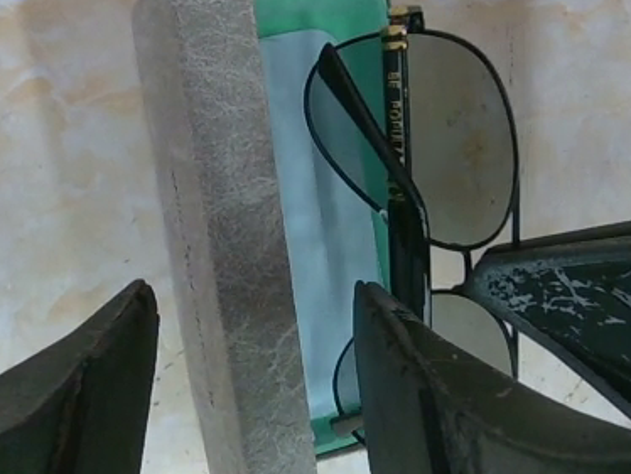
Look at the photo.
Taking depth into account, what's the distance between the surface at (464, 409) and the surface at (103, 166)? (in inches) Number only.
6.2
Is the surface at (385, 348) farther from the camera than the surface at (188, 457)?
no
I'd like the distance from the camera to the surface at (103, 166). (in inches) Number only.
8.1
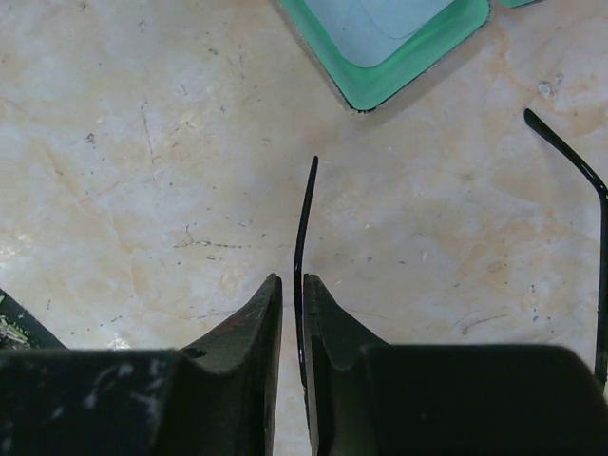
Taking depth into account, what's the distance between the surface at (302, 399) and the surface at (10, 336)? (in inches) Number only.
6.6
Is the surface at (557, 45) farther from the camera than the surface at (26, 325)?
no
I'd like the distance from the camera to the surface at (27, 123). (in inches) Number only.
6.1
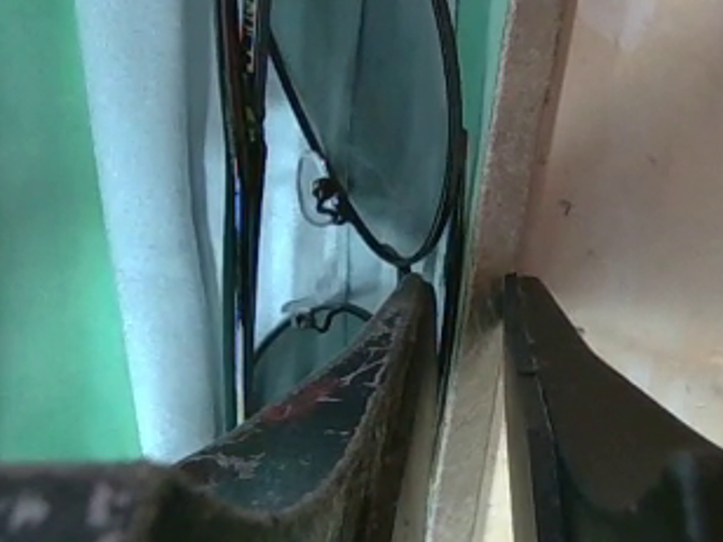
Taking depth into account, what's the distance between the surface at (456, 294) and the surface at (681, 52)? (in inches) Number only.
2.0
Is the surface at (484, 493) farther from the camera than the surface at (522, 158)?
yes
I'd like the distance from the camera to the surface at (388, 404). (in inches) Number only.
3.8
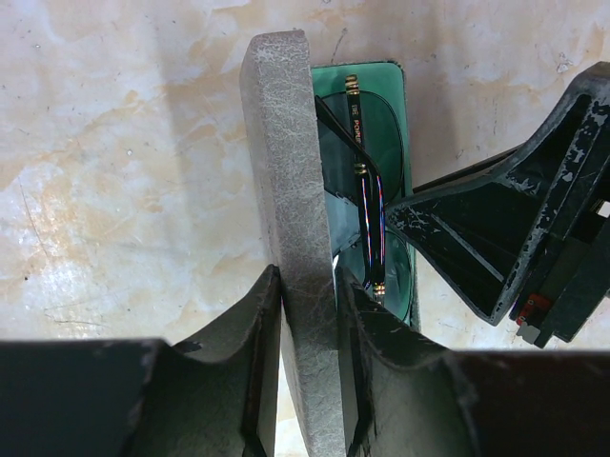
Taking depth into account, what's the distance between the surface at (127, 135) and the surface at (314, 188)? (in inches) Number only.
4.4
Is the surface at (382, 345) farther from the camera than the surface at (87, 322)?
no
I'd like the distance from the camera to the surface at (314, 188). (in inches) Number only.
4.7
